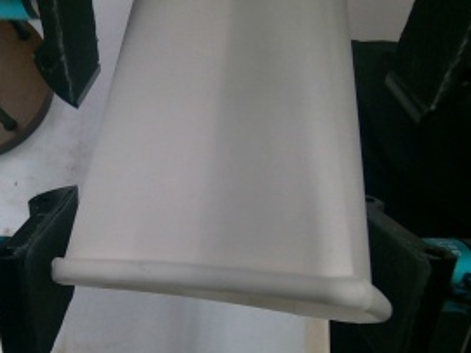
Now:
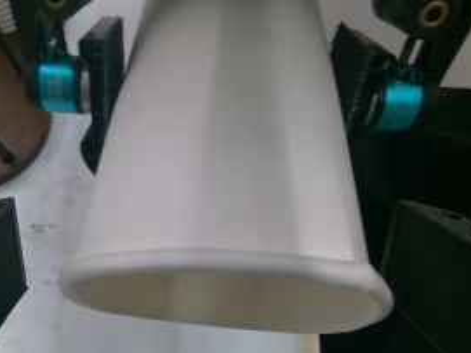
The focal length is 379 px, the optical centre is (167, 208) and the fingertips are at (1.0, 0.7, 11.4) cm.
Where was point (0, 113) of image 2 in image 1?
[1, 78]
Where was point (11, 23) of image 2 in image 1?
out of view
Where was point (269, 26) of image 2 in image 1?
out of view
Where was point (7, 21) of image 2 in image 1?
out of view
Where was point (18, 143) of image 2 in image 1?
[20, 109]
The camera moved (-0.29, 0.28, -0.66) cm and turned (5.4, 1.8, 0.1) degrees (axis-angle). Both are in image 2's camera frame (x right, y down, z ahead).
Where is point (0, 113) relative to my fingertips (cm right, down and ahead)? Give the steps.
In image 1: (1, 78)
Lens distortion: small
Corrected for the turn = (1, 78) rotated by (-5.4, -1.8, -0.1) degrees = (-9, 116)
Parallax in x = -9 - 0 = -9 px, too small to triangulate
Depth: about 25.7 cm
Right of the camera = (x - centre x) * depth / focal length = (0 - 167) * 25.7 / 379 = -11.3 cm
Down from the camera = (y - centre y) * depth / focal length = (113 - 208) * 25.7 / 379 = -6.4 cm
From the fingertips = (right, down, depth) - fingertips = (-11.3, -6.4, 25.7) - (1.0, 0.7, 11.4) = (-12.3, -7.1, 14.3) cm
Would the fingertips close on that exact spot? no
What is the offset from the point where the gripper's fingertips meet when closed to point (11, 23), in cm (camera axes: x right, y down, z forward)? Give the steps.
In image 1: out of view, so can't triangulate
Depth: about 26.6 cm
Right of the camera: about -11.0 cm
Down from the camera: about -13.2 cm
From the fingertips = (right, down, depth) - fingertips = (-11.0, -13.2, 26.6) - (1.0, 0.7, 11.4) = (-12.0, -13.9, 15.2) cm
Would the fingertips close on that exact spot? no
